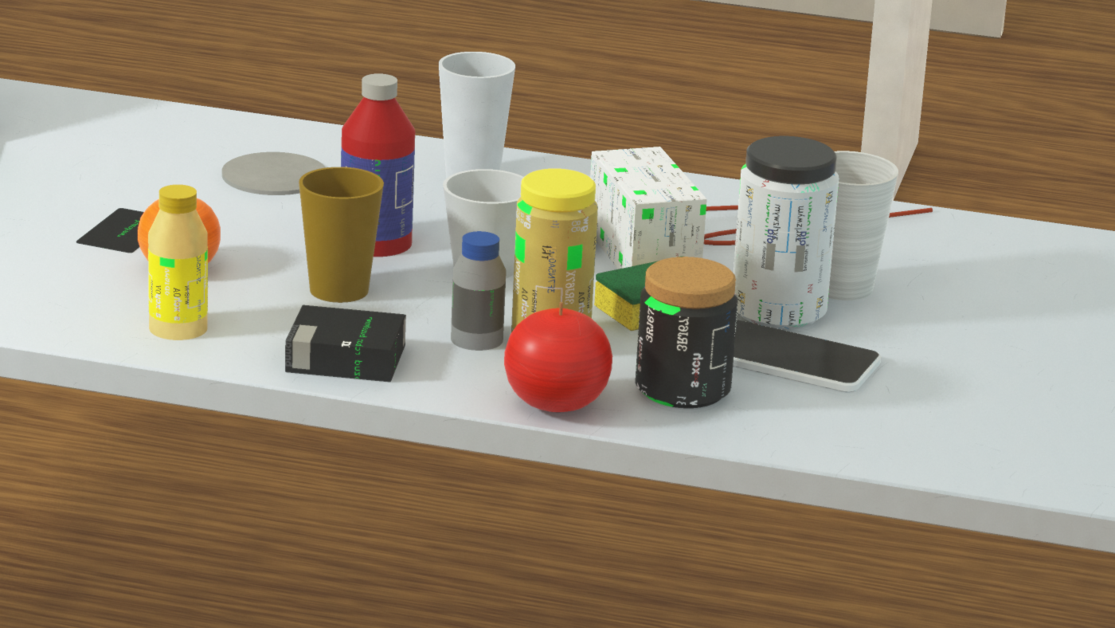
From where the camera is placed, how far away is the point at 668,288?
2419 mm

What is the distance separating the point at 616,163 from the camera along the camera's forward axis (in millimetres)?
2718

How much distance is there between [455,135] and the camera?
111.48 inches

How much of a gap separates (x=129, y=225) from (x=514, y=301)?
1.312ft

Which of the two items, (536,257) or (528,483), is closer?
(536,257)

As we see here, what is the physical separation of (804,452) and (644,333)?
0.521ft

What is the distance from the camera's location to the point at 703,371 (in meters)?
2.440

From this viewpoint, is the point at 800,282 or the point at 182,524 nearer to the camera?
the point at 800,282

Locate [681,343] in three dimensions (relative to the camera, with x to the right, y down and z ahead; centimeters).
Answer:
(9.6, 2.3, 242.8)

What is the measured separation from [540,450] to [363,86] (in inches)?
16.24

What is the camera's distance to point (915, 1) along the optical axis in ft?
14.464

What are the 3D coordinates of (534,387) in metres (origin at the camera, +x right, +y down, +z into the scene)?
(-0.017, 0.056, 2.404)

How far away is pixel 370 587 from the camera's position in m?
3.414

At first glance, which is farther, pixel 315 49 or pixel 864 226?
pixel 315 49

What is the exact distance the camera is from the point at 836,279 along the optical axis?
2.653 meters

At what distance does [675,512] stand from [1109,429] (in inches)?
47.03

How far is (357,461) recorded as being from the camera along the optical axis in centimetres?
368.4
